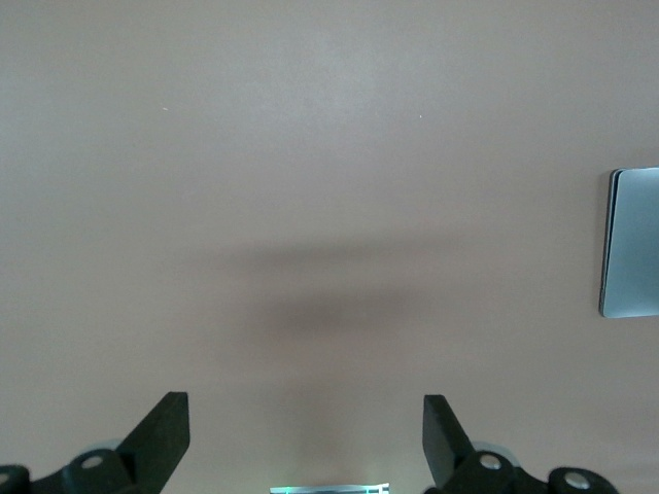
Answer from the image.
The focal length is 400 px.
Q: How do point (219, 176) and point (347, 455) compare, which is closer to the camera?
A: Point (219, 176).
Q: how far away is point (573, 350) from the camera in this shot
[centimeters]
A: Approximately 58 centimeters.
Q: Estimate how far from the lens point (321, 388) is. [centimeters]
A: Approximately 60 centimeters.
